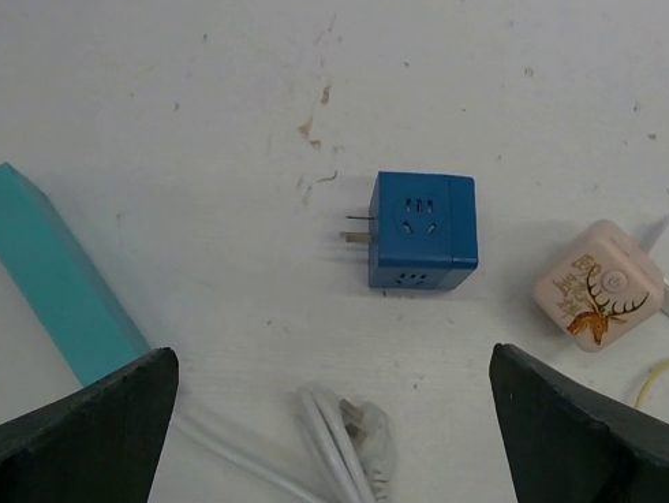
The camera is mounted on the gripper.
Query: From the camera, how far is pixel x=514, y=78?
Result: 41.1 centimeters
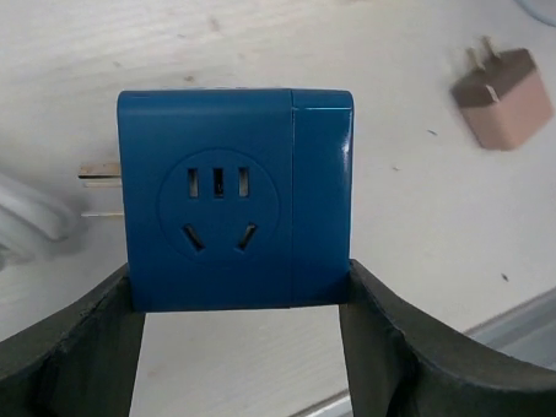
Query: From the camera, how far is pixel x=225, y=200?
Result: 12.3 centimeters
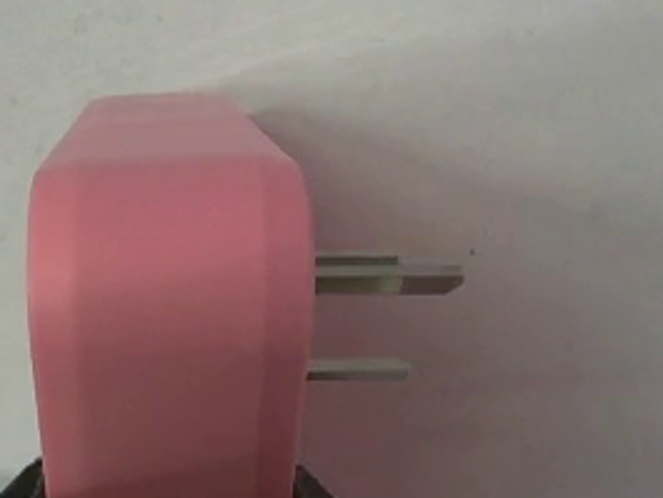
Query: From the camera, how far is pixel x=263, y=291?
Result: 9.9 centimeters
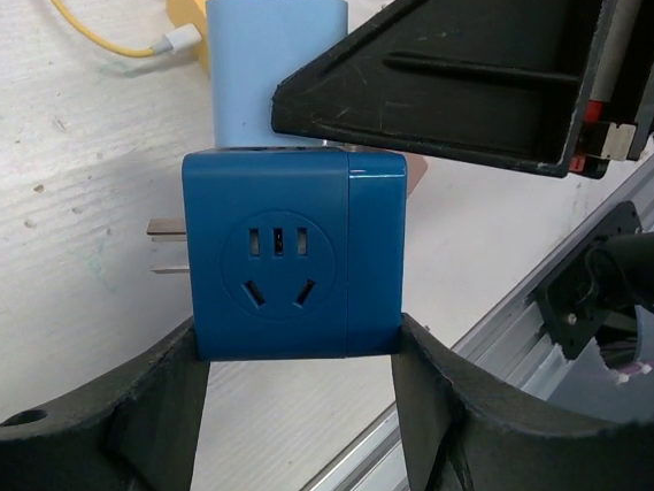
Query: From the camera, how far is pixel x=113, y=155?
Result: 20.1 centimeters
